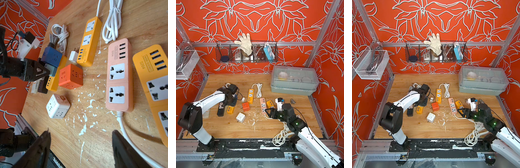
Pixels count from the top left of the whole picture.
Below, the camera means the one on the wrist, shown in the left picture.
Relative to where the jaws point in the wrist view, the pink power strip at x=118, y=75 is 0.6 centimeters up.
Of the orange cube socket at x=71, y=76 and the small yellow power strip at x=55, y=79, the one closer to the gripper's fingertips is the orange cube socket.
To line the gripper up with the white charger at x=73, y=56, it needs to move 3.0 centimeters to the left.
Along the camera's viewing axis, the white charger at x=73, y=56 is 36.2 centimeters out.
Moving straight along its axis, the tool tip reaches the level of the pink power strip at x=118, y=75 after 13.3 centimeters.
